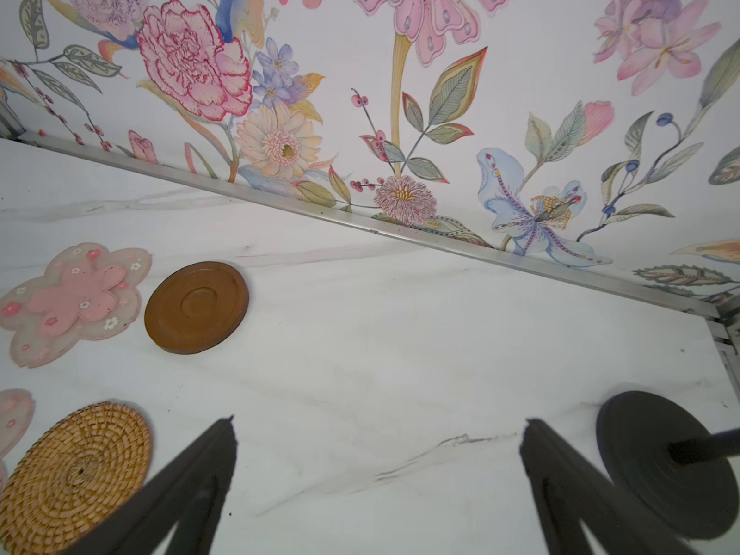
1. Need to know if point (696, 21) is further from the camera than point (598, 381). Format: JSON
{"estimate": false}
2. Need to know if point (544, 300) is further from the camera than point (122, 132). Format: JSON
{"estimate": false}
3. please estimate depth for point (614, 421)
(in cm) Format: JSON
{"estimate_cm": 30.3}
4. From where this photo was taken, how far away is point (428, 306) (cm)? Format: JSON
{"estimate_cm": 38.3}
5. Find the distance between point (326, 23) and the camera. (in cm) Format: JSON
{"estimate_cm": 30.7}
6. how far is point (696, 21) from point (428, 306) in real life
(in cm) Format: JSON
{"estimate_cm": 32.7}
7. Between point (614, 421) and point (598, 381), how far is it (cm)? Format: JSON
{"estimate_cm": 4.5}
8. Point (326, 23) to point (544, 300), how far (cm)? Format: JSON
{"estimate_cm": 38.8}
